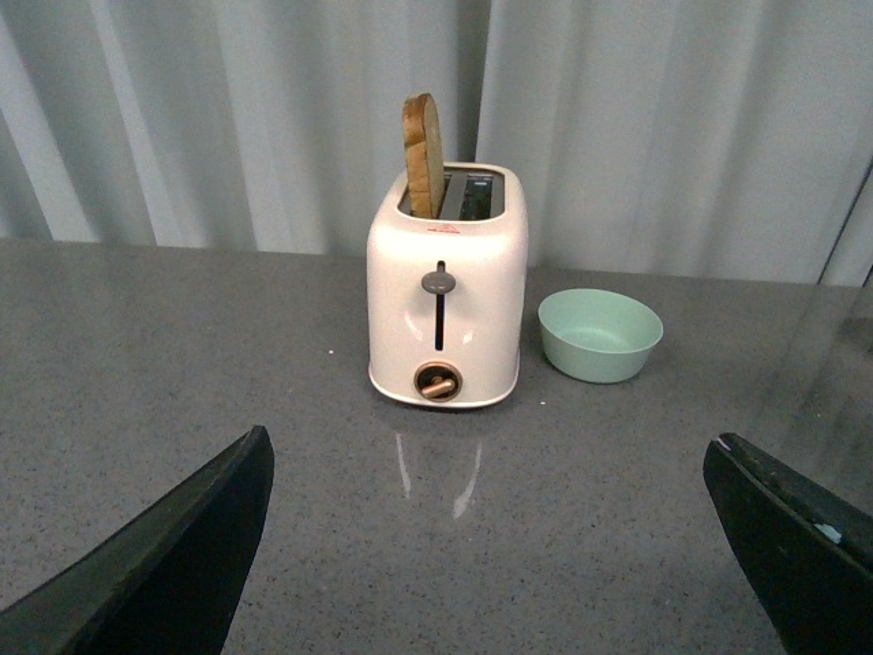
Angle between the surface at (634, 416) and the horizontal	0 degrees
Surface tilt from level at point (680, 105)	88 degrees
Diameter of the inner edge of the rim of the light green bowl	118 mm
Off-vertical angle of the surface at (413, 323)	1 degree
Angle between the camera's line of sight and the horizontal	30 degrees
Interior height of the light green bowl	42 mm
